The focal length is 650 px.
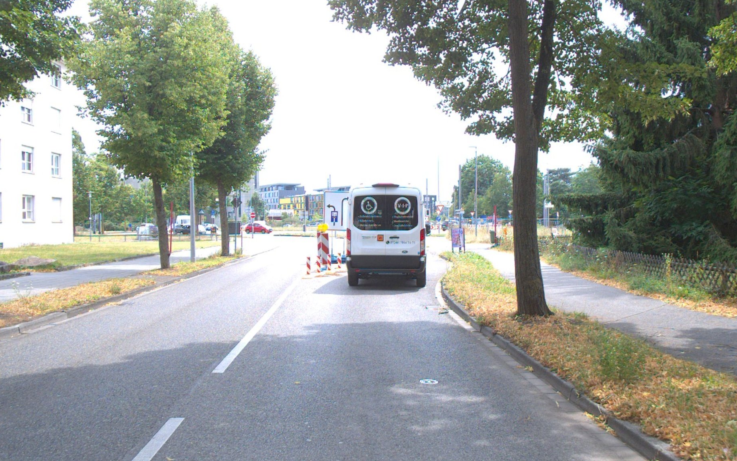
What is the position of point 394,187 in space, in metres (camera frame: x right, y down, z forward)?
(0.61, -0.98, 15.36)

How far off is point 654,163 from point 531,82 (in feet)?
40.6

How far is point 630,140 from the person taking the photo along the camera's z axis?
2259cm

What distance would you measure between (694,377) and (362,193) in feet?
33.6

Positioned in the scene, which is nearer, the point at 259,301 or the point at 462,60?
the point at 462,60

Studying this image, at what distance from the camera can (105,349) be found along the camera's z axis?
8134mm

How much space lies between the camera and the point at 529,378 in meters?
6.62

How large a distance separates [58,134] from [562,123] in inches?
1520

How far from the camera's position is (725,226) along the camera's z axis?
72.2 feet

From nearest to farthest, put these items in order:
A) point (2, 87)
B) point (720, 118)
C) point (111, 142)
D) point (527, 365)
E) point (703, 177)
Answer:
point (527, 365), point (2, 87), point (111, 142), point (703, 177), point (720, 118)

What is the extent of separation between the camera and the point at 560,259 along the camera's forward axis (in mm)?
22809

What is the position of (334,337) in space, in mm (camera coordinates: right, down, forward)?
(-462, 1393, 8873)

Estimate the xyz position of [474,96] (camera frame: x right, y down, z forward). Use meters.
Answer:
(1.82, -2.20, 11.12)

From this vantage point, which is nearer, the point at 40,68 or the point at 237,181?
the point at 40,68

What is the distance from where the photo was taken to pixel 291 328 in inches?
380

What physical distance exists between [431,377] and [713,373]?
263 centimetres

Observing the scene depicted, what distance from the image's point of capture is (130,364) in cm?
714

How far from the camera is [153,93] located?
21.0 meters

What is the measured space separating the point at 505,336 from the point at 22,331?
7.04 meters

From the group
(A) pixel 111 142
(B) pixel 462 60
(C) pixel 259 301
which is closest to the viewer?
(B) pixel 462 60

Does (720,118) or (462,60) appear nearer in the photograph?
(462,60)

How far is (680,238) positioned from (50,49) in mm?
19524

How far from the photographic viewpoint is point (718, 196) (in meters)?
20.2
